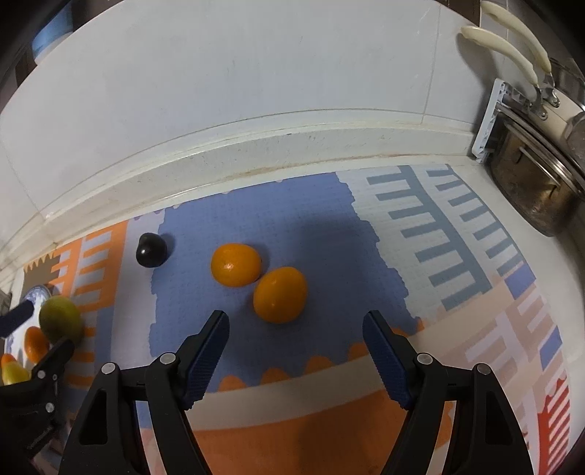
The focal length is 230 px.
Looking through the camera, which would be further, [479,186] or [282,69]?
[479,186]

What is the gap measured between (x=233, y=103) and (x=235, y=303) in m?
0.19

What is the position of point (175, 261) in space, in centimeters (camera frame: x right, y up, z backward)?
(-10.3, -0.8, -17.4)

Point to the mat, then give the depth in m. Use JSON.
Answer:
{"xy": [329, 226], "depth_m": 0.192}

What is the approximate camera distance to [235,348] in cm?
13.4

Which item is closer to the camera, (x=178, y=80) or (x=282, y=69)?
(x=178, y=80)

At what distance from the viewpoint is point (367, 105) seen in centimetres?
21.8

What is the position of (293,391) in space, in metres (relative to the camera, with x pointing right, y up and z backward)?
(-0.001, -0.084, -0.117)

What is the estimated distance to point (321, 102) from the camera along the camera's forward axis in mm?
208

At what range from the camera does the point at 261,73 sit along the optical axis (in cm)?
16.7

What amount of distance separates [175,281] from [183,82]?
18.6 cm

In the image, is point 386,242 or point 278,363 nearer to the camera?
point 278,363

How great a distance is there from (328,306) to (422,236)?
0.364ft

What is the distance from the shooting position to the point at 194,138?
20.0 cm

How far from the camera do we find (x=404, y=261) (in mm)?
169

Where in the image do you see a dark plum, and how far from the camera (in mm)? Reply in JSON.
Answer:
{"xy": [151, 250], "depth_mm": 158}

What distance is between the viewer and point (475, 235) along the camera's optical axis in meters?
0.18

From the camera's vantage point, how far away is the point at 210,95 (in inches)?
6.74

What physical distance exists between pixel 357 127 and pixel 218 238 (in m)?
0.20
